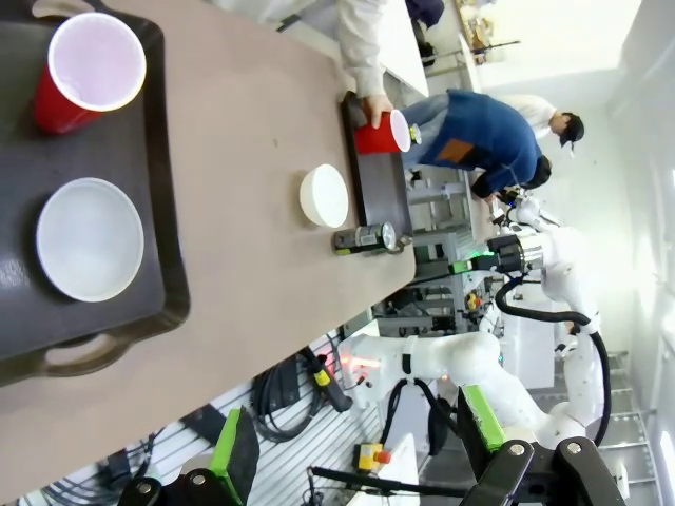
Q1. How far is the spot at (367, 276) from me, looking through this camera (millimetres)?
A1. Close to 874 mm.

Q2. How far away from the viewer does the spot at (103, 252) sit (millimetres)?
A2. That's 350 mm.

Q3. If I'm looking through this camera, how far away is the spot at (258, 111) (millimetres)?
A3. It's about 593 mm away.

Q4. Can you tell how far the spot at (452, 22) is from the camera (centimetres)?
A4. It's roughly 360.8 cm from the lens.

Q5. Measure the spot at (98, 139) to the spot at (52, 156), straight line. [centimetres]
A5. It's about 6.1 cm.

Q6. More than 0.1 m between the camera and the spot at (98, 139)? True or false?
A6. True.

